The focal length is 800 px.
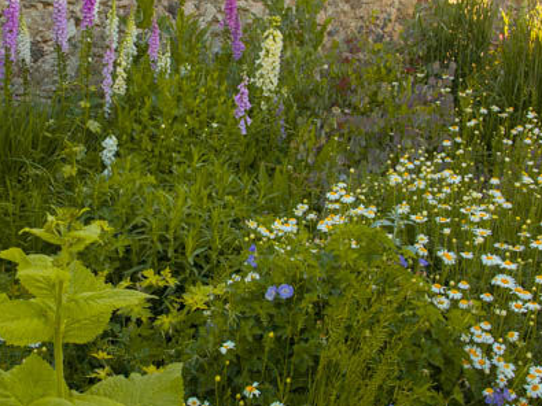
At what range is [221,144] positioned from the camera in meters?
4.62

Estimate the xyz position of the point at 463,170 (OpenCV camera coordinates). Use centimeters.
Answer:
(112, -20, 510)

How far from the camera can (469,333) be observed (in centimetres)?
289

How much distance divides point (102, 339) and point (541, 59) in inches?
205

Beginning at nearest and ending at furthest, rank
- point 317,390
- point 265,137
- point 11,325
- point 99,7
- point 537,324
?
1. point 11,325
2. point 317,390
3. point 537,324
4. point 265,137
5. point 99,7

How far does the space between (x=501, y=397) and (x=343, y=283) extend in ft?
1.88

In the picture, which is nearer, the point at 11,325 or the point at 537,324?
the point at 11,325

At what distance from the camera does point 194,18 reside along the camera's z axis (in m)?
6.11

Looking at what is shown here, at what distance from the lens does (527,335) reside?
324cm

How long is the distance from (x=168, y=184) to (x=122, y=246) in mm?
924

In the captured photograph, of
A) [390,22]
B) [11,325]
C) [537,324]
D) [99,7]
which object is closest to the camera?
[11,325]

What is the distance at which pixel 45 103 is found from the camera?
5.22 meters

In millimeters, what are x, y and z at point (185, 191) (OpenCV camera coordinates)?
(-395, -54, 3676)

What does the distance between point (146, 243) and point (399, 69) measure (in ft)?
12.4

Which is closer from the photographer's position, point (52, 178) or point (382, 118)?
point (52, 178)

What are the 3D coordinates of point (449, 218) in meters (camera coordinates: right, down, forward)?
(0.77, 0.06, 3.79)

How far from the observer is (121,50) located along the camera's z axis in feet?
15.9

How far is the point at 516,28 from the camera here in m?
7.34

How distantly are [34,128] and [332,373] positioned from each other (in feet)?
8.34

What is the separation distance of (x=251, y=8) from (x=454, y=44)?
1956 mm

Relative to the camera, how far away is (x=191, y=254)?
3.39 metres

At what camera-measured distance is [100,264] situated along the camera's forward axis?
3.22 metres
